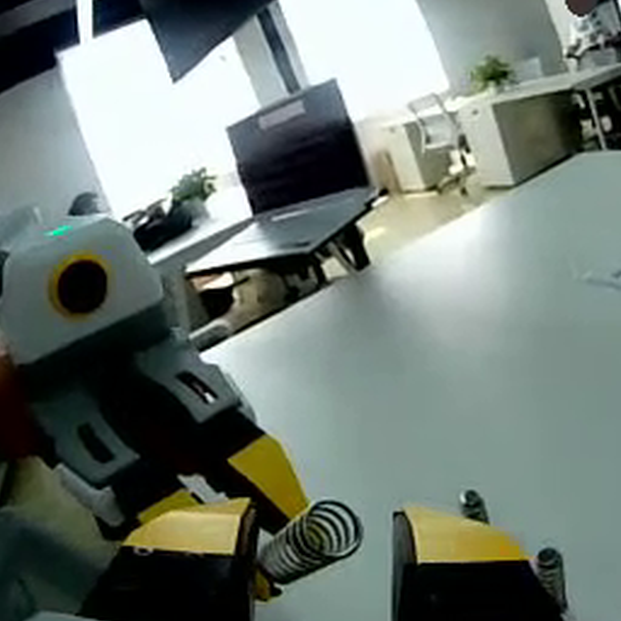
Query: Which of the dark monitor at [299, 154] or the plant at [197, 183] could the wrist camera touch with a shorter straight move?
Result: the dark monitor
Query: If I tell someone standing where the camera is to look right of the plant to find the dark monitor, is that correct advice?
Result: yes
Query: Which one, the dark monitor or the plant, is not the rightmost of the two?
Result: the plant
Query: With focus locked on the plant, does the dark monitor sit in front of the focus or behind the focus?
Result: in front of the focus
